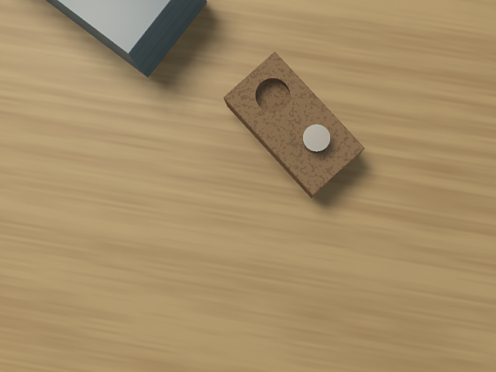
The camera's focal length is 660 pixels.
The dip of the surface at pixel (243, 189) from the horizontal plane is 0°.
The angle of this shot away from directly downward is 6°.
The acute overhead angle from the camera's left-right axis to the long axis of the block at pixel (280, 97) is 48°.
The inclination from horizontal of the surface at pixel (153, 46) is 90°.
